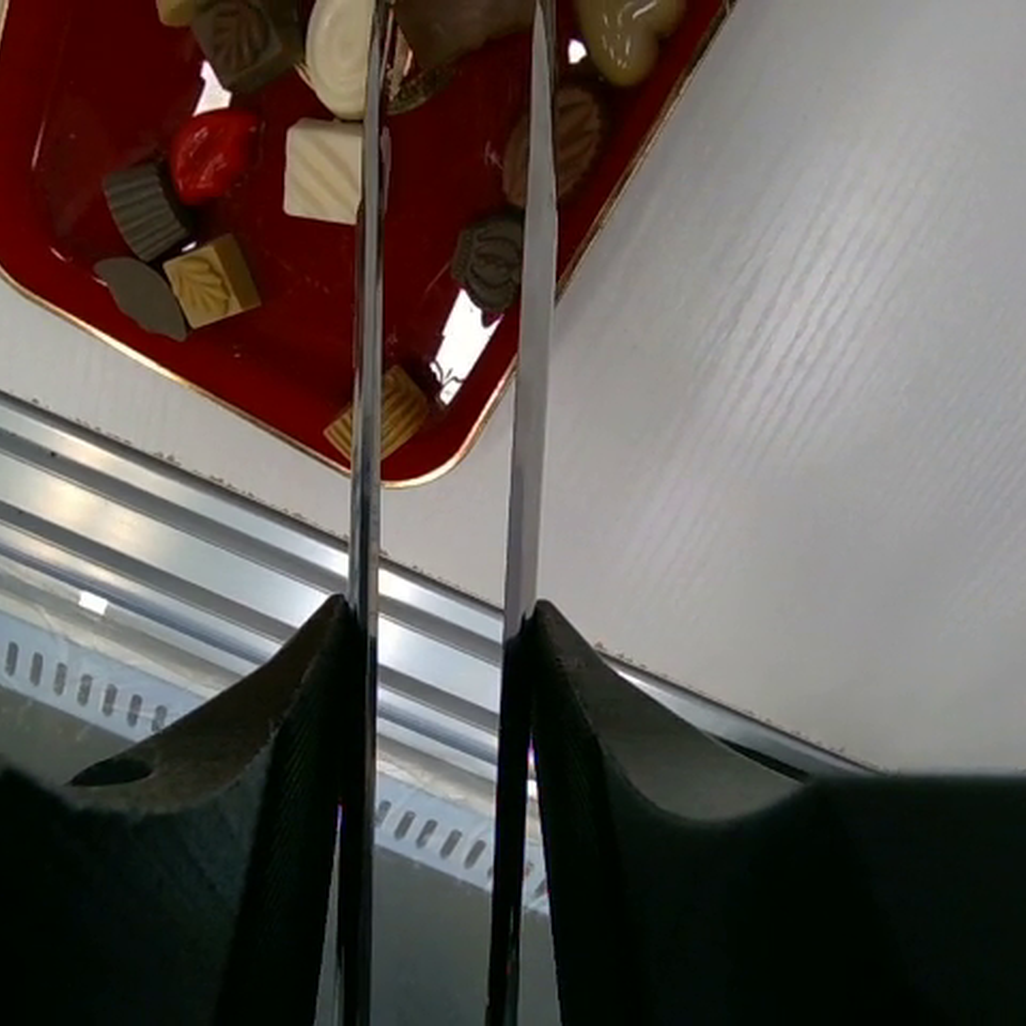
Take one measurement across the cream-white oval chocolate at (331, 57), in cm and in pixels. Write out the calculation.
Physical span ~ 1.6 cm
Opposite edges: (307, 55), (366, 60)
Span in pixels = sqrt((366 - 307)**2 + (60 - 55)**2) = 59 px
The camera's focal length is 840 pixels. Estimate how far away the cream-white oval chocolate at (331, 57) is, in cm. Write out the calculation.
Distance from the camera = focal length * physical span / span in pixels = 840 * 1.6 / 59 = 22.8 cm
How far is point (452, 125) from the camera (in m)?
0.231
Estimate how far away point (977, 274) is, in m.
0.229
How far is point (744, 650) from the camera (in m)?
0.291
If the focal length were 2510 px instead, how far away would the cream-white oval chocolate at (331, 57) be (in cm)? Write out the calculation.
Distance from the camera = focal length * physical span / span in pixels = 2510 * 1.6 / 59 = 68.1 cm
